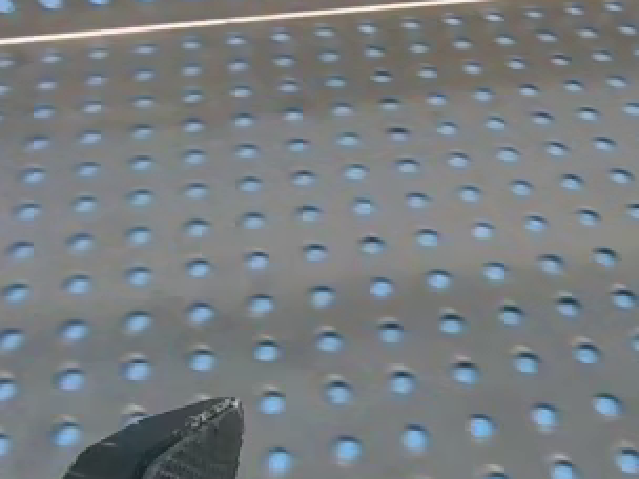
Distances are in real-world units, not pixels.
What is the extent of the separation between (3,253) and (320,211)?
0.301 ft

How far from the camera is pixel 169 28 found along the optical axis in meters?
0.321

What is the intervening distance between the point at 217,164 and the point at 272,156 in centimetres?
1.7

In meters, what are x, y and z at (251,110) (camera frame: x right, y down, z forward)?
(-0.022, -0.043, 0.292)

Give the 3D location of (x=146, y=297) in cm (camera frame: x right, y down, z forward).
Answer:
(-4.7, 1.6, 23.6)

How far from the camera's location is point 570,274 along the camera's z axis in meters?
0.230

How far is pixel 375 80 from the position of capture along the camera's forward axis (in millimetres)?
300

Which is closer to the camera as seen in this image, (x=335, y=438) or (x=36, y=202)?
(x=335, y=438)

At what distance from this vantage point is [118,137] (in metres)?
0.286

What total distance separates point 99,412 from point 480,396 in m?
0.094

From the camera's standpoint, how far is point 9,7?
30.9 centimetres

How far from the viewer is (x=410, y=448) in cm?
19.4

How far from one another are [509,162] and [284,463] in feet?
0.414

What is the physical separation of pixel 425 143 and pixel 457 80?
0.037 m

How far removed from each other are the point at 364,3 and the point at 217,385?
172 millimetres

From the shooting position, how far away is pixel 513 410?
0.199 metres

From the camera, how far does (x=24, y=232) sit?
25.8 centimetres

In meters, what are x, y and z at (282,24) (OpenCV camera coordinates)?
(-0.012, -0.079, 0.322)

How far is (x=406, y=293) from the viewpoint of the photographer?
9.05 inches

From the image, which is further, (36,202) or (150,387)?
(36,202)

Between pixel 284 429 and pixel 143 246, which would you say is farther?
pixel 143 246
